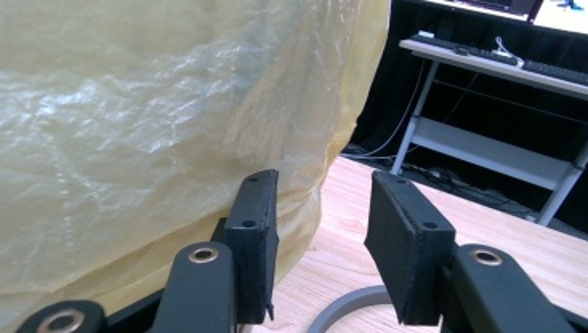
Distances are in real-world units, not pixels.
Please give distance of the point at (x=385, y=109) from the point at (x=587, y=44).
About 93 cm apart.
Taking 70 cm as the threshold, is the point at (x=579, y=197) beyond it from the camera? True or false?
True
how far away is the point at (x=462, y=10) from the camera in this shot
I'd say 157 cm.
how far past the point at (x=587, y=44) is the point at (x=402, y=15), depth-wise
It's 38 cm deeper.
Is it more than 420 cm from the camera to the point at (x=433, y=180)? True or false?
False
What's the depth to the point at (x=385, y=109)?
Its depth is about 205 cm.
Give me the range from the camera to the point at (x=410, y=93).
194 cm from the camera.
